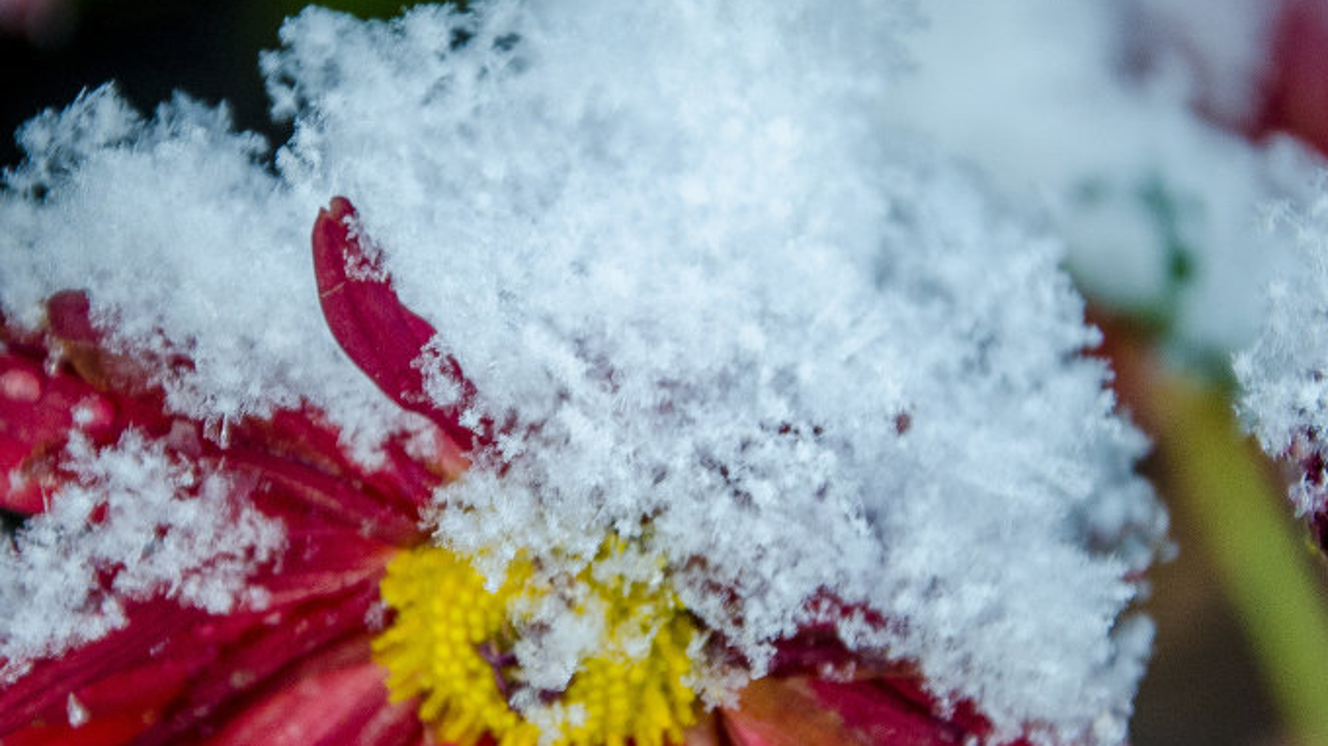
(1) Give me the direct distance from the yellow flower center at [491, 680] to the snow-covered flower at [549, 604]. Tell me briefly.
Solution: Around 0.7 centimeters.
(2) distance camera the spot at pixel [838, 450]
Tell me briefly.
Solution: It's 6.9 centimeters away.
(3) Of the spot at pixel [1211, 231] and the spot at pixel [0, 387], is the latter farther from the camera?
Solution: No
(4) how far is the spot at pixel [1211, 231] from the spot at pixel [838, 450] in real life
Tell me briefly.
Solution: Estimated: 2.9 centimeters.
(5) Distance of the yellow flower center from camera < 3 centimeters?
Solution: No
